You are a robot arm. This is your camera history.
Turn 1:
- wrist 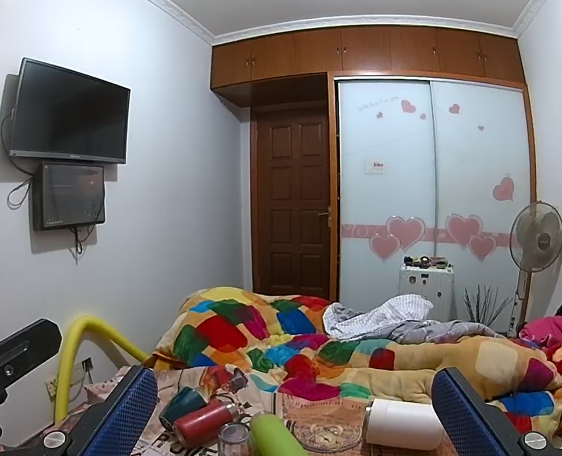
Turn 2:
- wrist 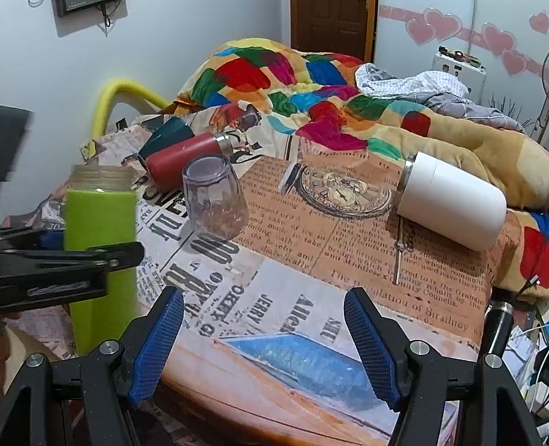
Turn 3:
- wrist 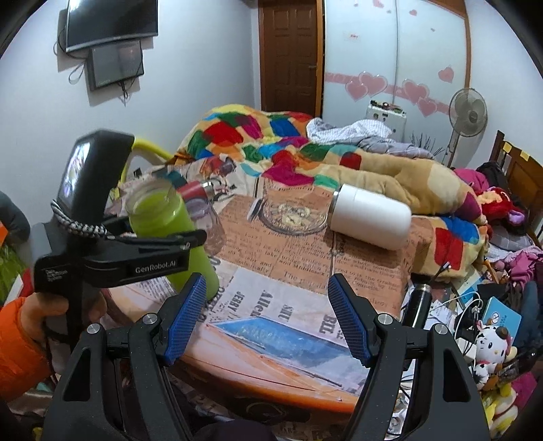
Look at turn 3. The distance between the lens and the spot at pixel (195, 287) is 0.1 m.
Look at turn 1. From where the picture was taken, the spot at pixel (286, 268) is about 3.2 m away.
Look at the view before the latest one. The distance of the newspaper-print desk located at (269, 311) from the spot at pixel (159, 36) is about 1.7 m.
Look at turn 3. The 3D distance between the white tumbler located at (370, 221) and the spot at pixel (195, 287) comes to 0.3 m.
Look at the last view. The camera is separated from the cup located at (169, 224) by 0.2 m.
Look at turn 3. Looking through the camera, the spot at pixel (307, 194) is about 0.6 m away.
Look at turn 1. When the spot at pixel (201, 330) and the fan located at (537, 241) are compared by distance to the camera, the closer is the spot at pixel (201, 330).
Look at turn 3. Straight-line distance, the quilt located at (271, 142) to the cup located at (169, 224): 0.8 m.
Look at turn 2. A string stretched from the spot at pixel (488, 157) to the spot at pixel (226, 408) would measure 0.7 m.
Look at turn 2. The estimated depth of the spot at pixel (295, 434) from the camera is 0.2 m.
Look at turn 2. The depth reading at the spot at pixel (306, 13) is 2.2 m.
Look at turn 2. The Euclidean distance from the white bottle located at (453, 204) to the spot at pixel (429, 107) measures 0.6 m.
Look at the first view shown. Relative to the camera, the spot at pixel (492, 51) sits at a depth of 1.9 m.
